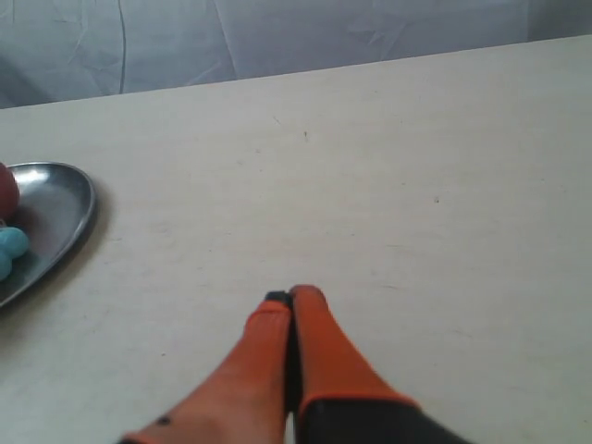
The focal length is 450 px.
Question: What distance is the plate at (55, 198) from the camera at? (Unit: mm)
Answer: roughly 486 mm

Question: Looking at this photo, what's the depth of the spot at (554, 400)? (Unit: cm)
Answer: roughly 24.9 cm

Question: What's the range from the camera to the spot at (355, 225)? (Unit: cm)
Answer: roughly 38.1 cm

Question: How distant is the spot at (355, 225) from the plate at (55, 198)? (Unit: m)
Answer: roughly 0.322 m

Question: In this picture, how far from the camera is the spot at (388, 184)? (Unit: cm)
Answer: roughly 41.5 cm

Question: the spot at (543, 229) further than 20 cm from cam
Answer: yes

